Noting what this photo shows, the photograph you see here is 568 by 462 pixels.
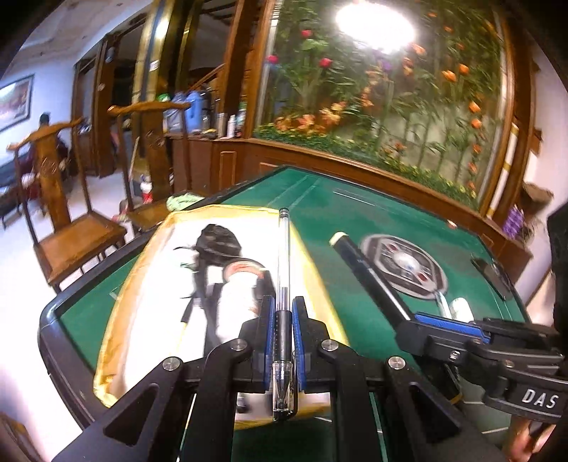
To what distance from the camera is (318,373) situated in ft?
0.221

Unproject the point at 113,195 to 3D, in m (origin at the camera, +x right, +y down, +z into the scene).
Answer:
(-2.078, -0.620, 2.058)

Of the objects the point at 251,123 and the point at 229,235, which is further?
the point at 251,123

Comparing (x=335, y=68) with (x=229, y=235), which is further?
(x=335, y=68)

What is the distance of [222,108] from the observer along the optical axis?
4.401 feet

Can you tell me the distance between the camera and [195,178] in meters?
1.549

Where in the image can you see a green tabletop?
[355, 220]

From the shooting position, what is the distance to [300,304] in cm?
10.9

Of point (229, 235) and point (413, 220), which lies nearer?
point (229, 235)

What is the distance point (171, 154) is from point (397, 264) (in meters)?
1.821

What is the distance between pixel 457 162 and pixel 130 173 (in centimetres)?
293.2

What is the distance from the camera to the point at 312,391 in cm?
6.6

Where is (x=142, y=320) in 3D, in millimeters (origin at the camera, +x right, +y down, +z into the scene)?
(-138, 75, 177)

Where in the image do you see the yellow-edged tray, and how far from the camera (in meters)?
(303, 269), 0.244 meters

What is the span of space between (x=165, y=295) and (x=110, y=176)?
375.7 cm

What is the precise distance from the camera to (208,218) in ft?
1.052

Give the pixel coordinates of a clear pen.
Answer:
(283,284)

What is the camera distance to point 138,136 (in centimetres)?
162.1

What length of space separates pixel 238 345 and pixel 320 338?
0.109 ft

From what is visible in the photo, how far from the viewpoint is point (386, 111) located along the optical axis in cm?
106.9
